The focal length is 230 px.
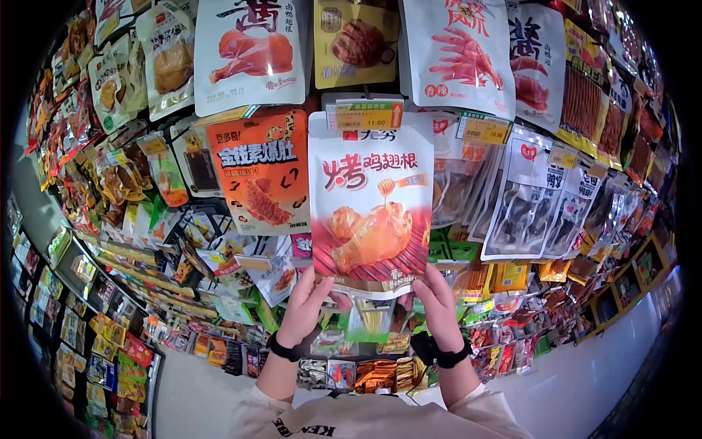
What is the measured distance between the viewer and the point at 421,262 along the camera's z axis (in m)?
0.291

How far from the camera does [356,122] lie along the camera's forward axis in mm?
253

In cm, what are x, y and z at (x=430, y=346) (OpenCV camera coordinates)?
(13.4, 21.7, 31.0)

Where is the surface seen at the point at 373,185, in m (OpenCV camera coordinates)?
(0.029, -0.037, 0.276)

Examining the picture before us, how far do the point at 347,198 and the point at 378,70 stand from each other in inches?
9.51

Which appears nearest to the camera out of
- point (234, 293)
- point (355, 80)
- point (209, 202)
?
point (355, 80)

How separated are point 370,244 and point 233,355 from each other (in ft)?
4.296

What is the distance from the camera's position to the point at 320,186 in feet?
0.938

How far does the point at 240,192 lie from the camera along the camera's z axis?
1.243 ft

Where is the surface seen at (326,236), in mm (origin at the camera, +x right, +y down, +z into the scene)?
(-31, 28, 291)

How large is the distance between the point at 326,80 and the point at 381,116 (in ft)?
0.388

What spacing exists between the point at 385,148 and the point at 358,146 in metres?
0.036

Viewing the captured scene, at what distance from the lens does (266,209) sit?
40.5 cm

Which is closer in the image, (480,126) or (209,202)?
(480,126)

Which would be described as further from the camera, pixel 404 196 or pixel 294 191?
pixel 294 191

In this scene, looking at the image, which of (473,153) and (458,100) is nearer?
(458,100)

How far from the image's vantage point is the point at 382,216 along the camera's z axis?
0.898 feet

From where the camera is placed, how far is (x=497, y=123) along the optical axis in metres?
0.230

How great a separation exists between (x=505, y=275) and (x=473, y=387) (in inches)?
18.45

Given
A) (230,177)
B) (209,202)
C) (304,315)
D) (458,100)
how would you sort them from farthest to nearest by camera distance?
1. (209,202)
2. (230,177)
3. (304,315)
4. (458,100)

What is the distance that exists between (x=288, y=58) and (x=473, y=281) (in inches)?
29.96

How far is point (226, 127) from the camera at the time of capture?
0.306 m

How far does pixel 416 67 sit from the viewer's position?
0.229m
